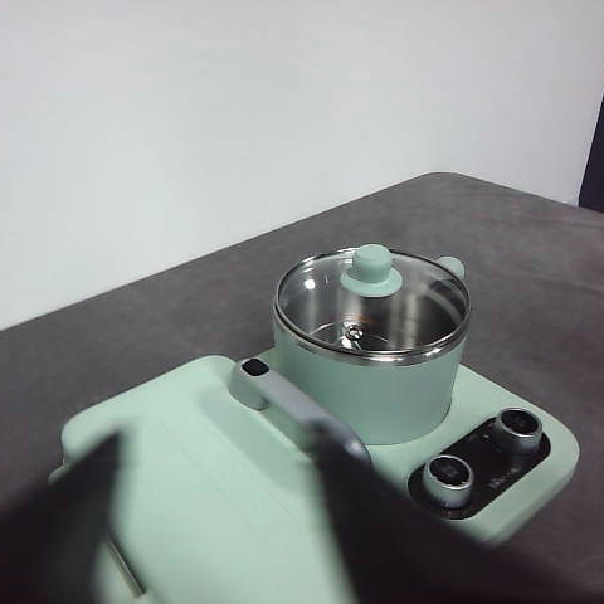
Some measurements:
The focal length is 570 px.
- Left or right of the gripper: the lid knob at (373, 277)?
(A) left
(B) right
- B
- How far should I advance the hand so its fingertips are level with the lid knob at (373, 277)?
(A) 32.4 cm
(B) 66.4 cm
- A
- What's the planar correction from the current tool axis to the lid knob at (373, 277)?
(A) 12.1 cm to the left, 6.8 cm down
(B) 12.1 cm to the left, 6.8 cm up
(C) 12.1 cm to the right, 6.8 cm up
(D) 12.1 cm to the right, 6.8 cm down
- D
